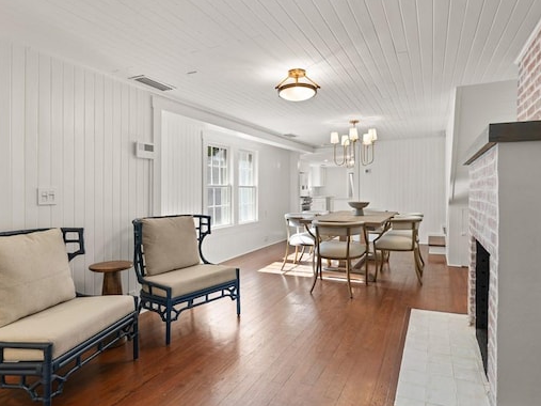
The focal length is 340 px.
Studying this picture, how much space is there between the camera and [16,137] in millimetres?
2588

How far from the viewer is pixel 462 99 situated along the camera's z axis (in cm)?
374

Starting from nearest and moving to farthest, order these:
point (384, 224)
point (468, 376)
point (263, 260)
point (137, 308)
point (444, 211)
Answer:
1. point (468, 376)
2. point (137, 308)
3. point (384, 224)
4. point (263, 260)
5. point (444, 211)

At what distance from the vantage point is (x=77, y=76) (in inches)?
119

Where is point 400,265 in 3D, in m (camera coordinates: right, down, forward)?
(2.11, 1.01, 5.44)

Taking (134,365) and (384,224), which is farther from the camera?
(384,224)

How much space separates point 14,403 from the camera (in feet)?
6.95

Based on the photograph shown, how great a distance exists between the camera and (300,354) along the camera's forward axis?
8.48 ft

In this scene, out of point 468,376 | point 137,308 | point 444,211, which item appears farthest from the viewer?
point 444,211

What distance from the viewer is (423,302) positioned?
3646mm

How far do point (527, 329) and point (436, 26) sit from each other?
6.34 feet

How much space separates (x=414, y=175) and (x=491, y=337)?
623 cm

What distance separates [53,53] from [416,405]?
140 inches

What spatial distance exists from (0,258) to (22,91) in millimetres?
1302

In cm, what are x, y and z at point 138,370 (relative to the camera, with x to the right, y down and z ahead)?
(-92, 116, 244)

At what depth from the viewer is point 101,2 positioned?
2023 mm

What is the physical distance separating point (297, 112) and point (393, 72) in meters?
1.84

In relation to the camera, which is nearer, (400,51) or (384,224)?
(400,51)

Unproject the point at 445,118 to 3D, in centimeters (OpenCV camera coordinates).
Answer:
(279, -135, 528)

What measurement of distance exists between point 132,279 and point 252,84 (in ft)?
7.79

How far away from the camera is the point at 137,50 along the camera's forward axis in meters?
2.71

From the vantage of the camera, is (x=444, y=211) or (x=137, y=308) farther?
(x=444, y=211)

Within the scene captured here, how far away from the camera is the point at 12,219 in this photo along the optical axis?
2.57 meters
